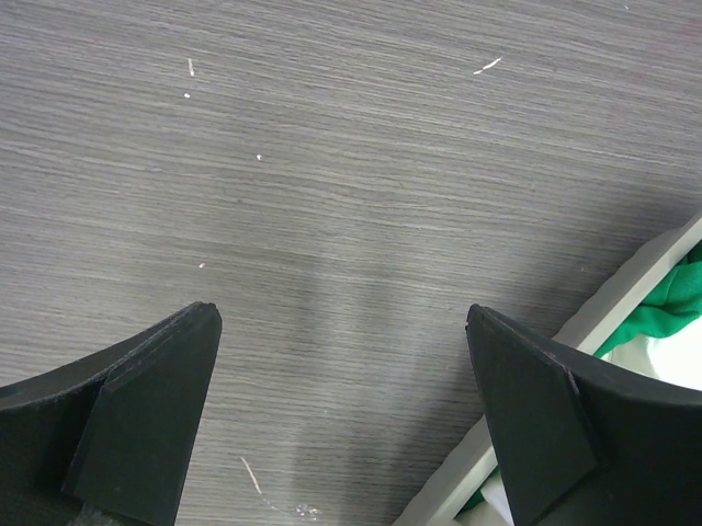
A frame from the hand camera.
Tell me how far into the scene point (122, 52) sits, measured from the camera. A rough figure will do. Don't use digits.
Twenty-five centimetres

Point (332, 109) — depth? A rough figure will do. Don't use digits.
Twenty-six centimetres

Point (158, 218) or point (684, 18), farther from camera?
Point (684, 18)

